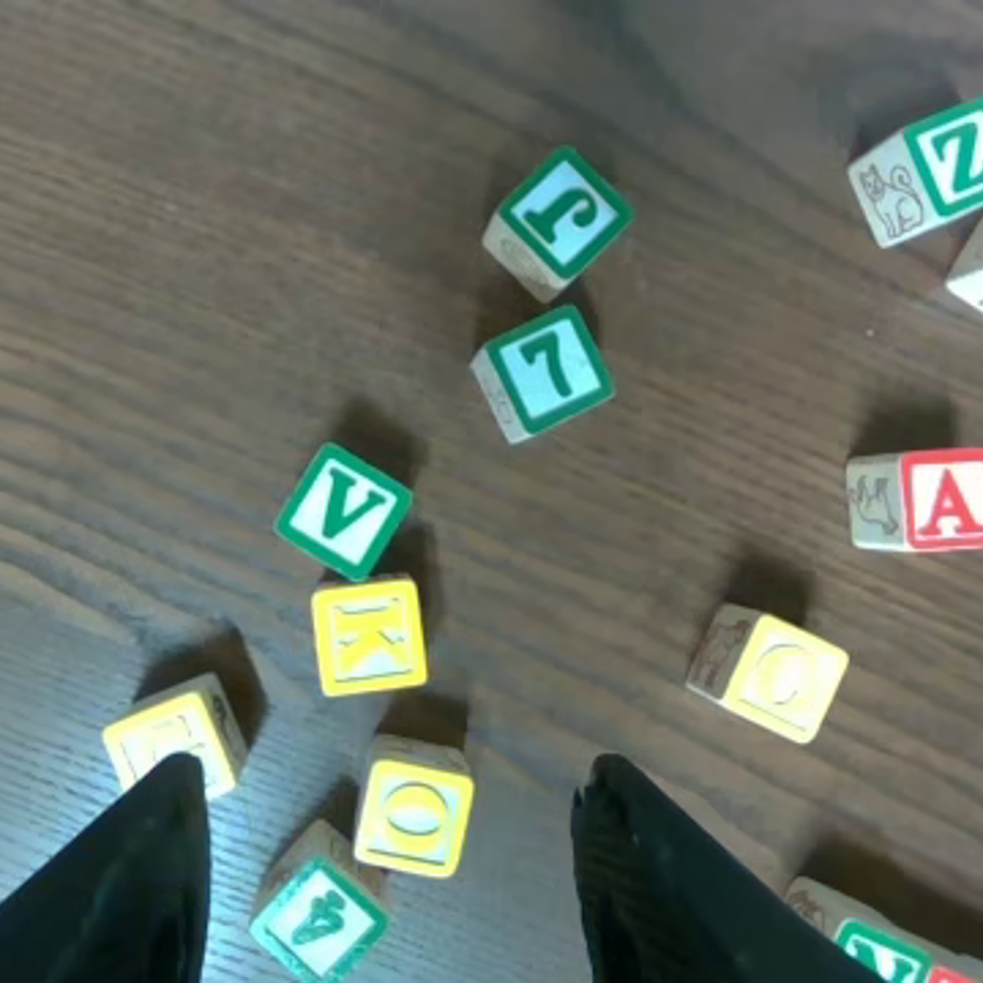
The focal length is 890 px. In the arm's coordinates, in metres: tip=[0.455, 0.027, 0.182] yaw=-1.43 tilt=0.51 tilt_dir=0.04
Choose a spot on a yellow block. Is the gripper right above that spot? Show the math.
Yellow block: pixel (369, 643)
Spot straight below the gripper: (349, 639)
Error right in the image ≈ 0.006 m
Error up in the image ≈ -0.002 m
Image right, in the arm's axes = (cos(yaw), sin(yaw)) = (cos(-1.43), sin(-1.43)) = (0.140, -0.990)
Image up, in the arm's axes = (-sin(yaw), cos(yaw)) = (0.990, 0.140)
Move = error right × image right + error up × image up = 0.006 × (0.140, -0.990) + (-0.002) × (0.990, 0.140) = (-0.001, -0.006) m
New position = tip + move = (0.455, 0.027) + (-0.001, -0.006) = (0.454, 0.021) m
Distance to move = √((-0.001)² + (-0.006)²) = 0.006 m
Lined up (within 0.02 m)? 0.006 < 0.02, so yes
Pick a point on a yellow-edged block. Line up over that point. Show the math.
Yellow-edged block: pixel (419, 790)
Spot straight below the gripper: (349, 639)
Error right in the image ≈ 0.020 m
Error up in the image ≈ -0.043 m
Image right, in the arm's axes = (cos(yaw), sin(yaw)) = (cos(-1.43), sin(-1.43)) = (0.140, -0.990)
Image up, in the arm's axes = (-sin(yaw), cos(yaw)) = (0.990, 0.140)
Move = error right × image right + error up × image up = 0.020 × (0.140, -0.990) + (-0.043) × (0.990, 0.140) = (-0.040, -0.026) m
New position = tip + move = (0.455, 0.027) + (-0.040, -0.026) = (0.415, 0.001) m
Distance to move = √((-0.040)² + (-0.026)²) = 0.048 m
Already lined up (within 0.02 m)? 0.048 ≥ 0.02, so no
